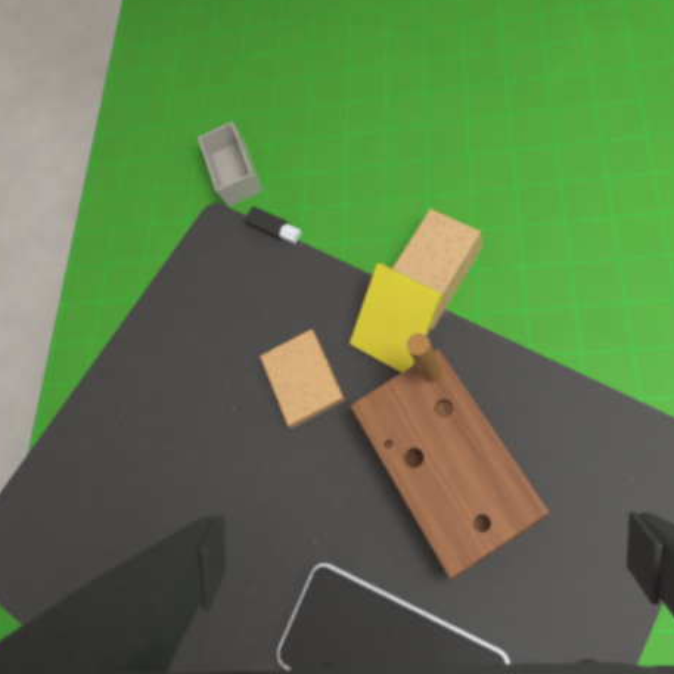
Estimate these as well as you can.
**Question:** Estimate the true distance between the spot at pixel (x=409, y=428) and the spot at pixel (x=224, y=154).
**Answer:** 33.6 cm

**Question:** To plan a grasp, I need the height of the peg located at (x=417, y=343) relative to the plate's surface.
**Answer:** 6.8 cm

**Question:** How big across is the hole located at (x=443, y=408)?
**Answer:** 1.3 cm

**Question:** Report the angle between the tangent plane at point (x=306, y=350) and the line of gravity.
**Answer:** 90°

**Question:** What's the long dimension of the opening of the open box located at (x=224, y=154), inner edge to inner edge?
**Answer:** 6.3 cm

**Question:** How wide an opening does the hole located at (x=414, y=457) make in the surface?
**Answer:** 1.4 cm

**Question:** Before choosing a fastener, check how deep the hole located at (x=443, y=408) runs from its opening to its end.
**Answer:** 1.0 cm

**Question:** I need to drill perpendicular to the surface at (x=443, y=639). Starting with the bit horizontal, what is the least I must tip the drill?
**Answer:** 90°

